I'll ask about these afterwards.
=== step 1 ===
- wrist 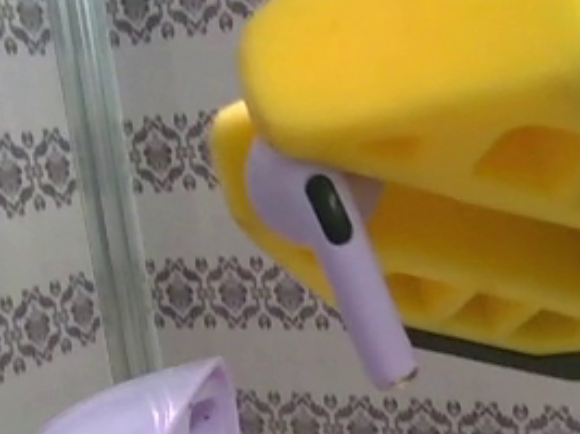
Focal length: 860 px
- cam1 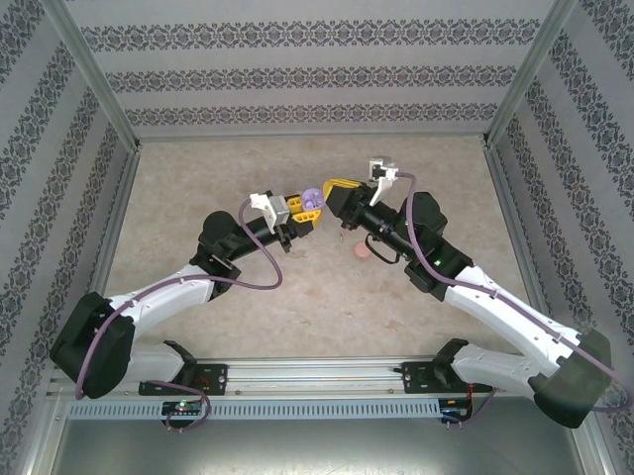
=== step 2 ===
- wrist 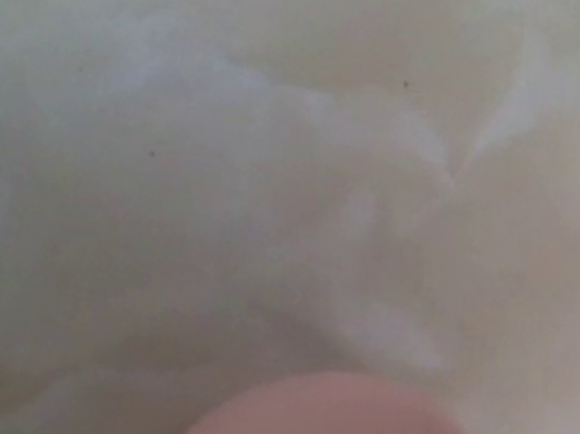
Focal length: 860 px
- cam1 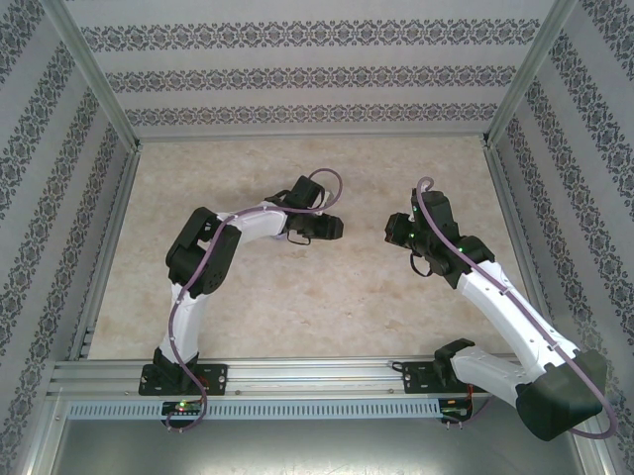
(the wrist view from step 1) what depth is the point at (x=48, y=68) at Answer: 31.8 inches
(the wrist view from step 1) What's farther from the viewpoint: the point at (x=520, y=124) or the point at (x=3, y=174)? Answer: The point at (x=3, y=174)
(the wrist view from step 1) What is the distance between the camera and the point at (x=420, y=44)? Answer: 3.2 inches
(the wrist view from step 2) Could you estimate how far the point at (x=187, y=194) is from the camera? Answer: 3.9 inches
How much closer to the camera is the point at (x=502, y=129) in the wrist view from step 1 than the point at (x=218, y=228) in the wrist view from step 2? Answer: 0.8 inches
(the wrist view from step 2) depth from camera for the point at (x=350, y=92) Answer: 4.3 inches
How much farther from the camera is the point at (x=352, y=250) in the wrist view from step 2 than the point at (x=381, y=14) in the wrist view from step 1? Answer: 0.9 inches
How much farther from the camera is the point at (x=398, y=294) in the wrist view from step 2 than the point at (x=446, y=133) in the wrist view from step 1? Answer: 1.1 inches
